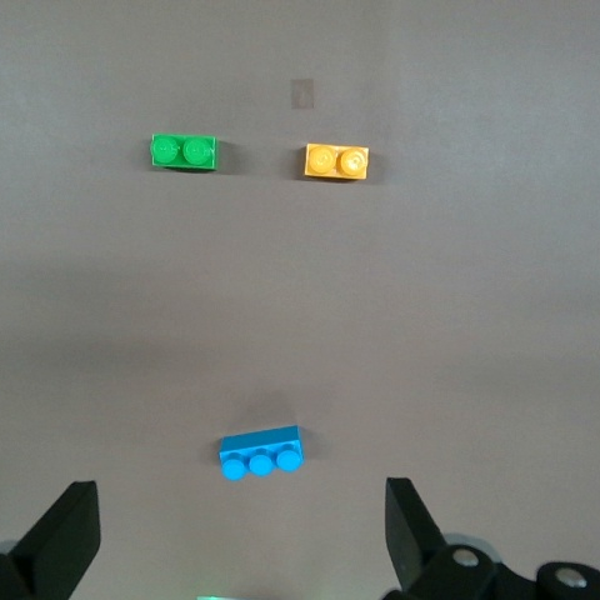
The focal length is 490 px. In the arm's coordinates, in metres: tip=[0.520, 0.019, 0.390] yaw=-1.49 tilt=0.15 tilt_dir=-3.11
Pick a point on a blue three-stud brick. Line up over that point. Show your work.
Blue three-stud brick: pixel (260, 451)
Going straight down, the gripper lands at: (268, 277)
Offset right in the picture: about -0.013 m
Offset up in the picture: about -0.198 m
Picture right, in the arm's axes = (cos(yaw), sin(yaw)) = (cos(-1.49), sin(-1.49)) = (0.081, -0.997)
Picture up, in the arm's axes = (-sin(yaw), cos(yaw)) = (0.997, 0.081)
Move = offset right * picture right + offset up * picture up = -0.013 * (0.081, -0.997) + (-0.198) * (0.997, 0.081) = (-0.198, -0.003) m
Goal = tip + move = (0.520, 0.019) + (-0.198, -0.003) = (0.322, 0.016) m
Distance to move = sqrt((-0.198)^2 + (-0.003)^2) = 0.198 m
Lined up before moving (within 0.02 m)? 0.198 >= 0.02, so no
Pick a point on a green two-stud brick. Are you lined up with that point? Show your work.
Green two-stud brick: pixel (185, 153)
Going straight down, the gripper lands at: (268, 277)
Offset right in the picture: about -0.078 m
Offset up in the picture: about 0.133 m
Picture right, in the arm's axes = (cos(yaw), sin(yaw)) = (cos(-1.49), sin(-1.49)) = (0.081, -0.997)
Picture up, in the arm's axes = (-sin(yaw), cos(yaw)) = (0.997, 0.081)
Move = offset right * picture right + offset up * picture up = -0.078 * (0.081, -0.997) + 0.133 * (0.997, 0.081) = (0.126, 0.089) m
Goal = tip + move = (0.520, 0.019) + (0.126, 0.089) = (0.646, 0.108) m
Distance to move = sqrt(0.126^2 + 0.089^2) = 0.154 m
Lined up (within 0.02 m)? 0.154 >= 0.02, so no
